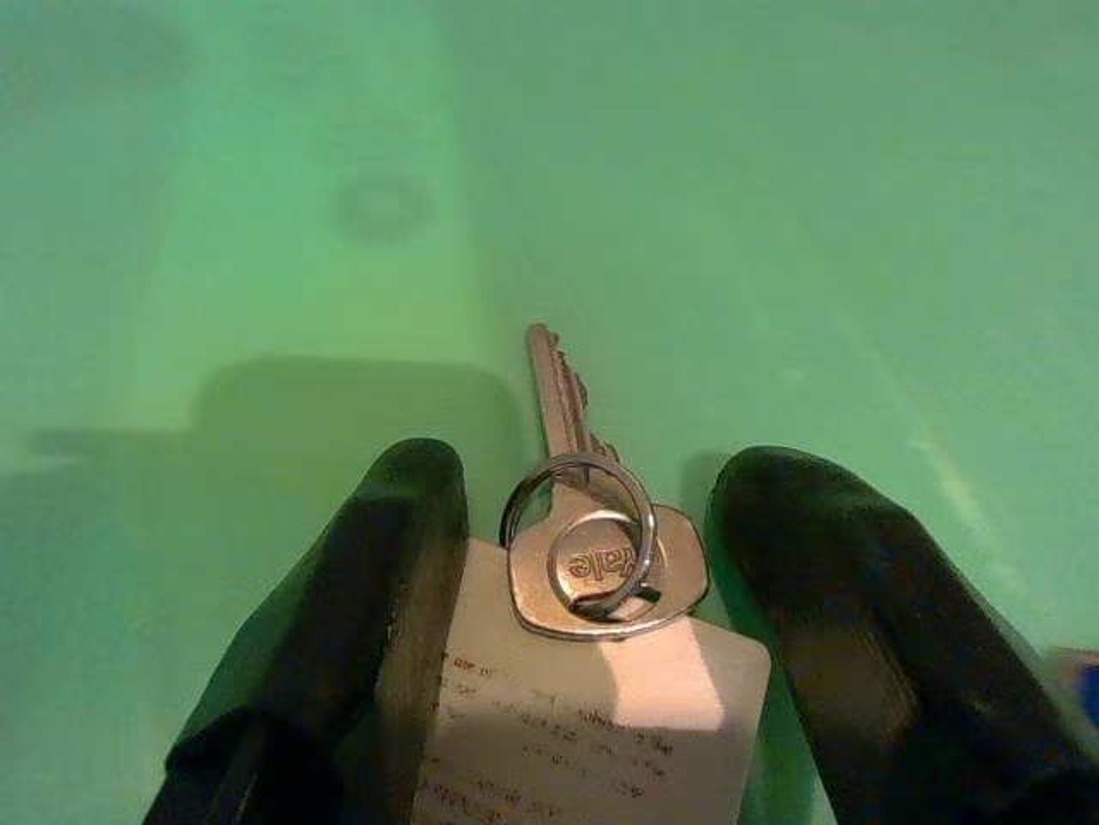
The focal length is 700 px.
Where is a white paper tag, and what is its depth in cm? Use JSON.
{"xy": [636, 729], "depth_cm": 8.6}
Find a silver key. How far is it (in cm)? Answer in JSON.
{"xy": [570, 559], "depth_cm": 9.5}
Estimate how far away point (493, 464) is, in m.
0.108
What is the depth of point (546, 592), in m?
0.091
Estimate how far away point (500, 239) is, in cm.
13.1
